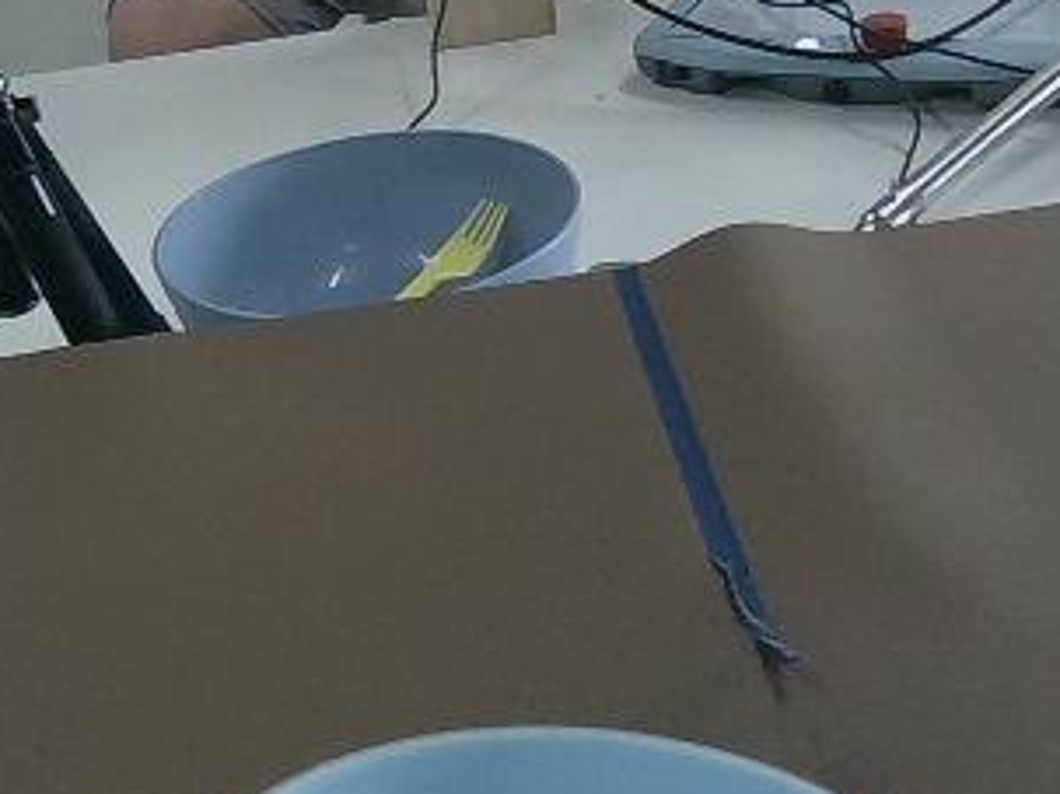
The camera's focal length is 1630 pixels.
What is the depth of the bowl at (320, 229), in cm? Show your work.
True span ≈ 19.5 cm
Edge pixels: (156, 252), (578, 187)
Apparent span = √((578 − 156)² + (252 − 187)²) = 427 px
Depth = focal length × true span / apparent span = 1630 × 19.5 / 427 = 74.4 cm
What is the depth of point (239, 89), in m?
1.192
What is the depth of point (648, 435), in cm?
54.0
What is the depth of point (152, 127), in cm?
114.4
